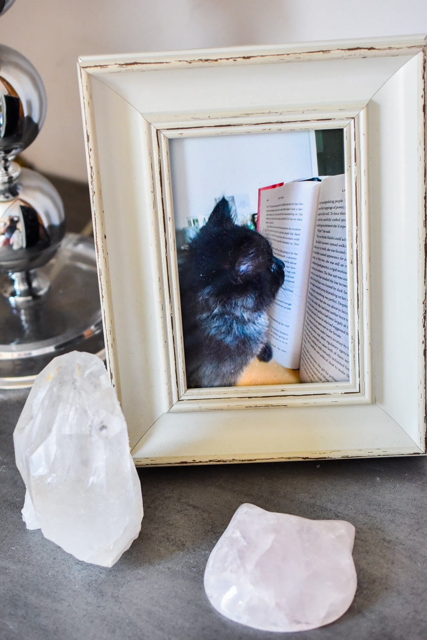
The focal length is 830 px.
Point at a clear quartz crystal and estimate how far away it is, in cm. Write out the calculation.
Pixel: (79, 461)
Edge pixels: (59, 357), (96, 562)
Span in the image = sqrt((96 - 59)^2 + (562 - 357)^2) = 208 px
True span: about 10.1 cm
Distance = focal length * true span / span in the image = 830 * 10.1 / 208 = 40.3 cm
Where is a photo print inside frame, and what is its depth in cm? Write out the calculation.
Pixel: (261, 258)
Edge pixels: (257, 135), (267, 382)
Span in the image = sqrt((267 - 257)^2 + (382 - 135)^2) = 247 px
True span: about 13.7 cm
Distance = focal length * true span / span in the image = 830 * 13.7 / 247 = 46.0 cm
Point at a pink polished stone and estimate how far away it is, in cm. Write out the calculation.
Pixel: (282, 571)
Edge pixels: (206, 569), (355, 571)
Span in the image = sqrt((355 - 206)^2 + (571 - 569)^2) = 149 px
True span: about 7.0 cm
Distance = focal length * true span / span in the image = 830 * 7.0 / 149 = 39.0 cm
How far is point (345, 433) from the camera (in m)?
0.462
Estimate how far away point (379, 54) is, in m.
0.428
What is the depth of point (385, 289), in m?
0.456
